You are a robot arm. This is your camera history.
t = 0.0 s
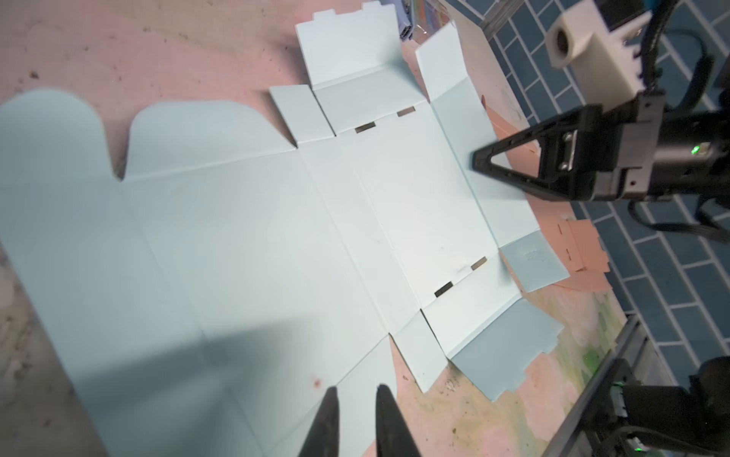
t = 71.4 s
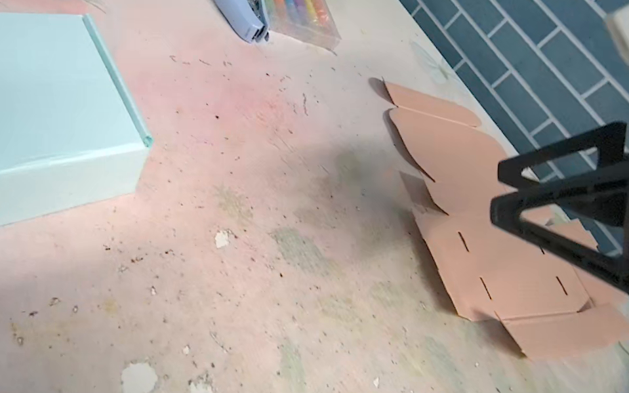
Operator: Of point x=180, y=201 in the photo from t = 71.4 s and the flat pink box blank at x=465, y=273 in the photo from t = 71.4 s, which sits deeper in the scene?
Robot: the flat pink box blank at x=465, y=273 in the photo from t = 71.4 s
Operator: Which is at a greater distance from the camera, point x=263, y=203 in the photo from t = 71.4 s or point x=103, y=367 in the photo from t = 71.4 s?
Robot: point x=263, y=203 in the photo from t = 71.4 s
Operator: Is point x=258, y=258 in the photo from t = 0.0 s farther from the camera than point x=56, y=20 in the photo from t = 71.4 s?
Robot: no
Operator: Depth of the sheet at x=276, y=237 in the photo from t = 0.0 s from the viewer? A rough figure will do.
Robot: 6 inches
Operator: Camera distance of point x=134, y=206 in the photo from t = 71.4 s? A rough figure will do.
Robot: 11 inches
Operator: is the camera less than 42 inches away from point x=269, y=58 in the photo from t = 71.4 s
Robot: yes
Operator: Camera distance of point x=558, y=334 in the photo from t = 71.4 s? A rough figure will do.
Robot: 19 inches
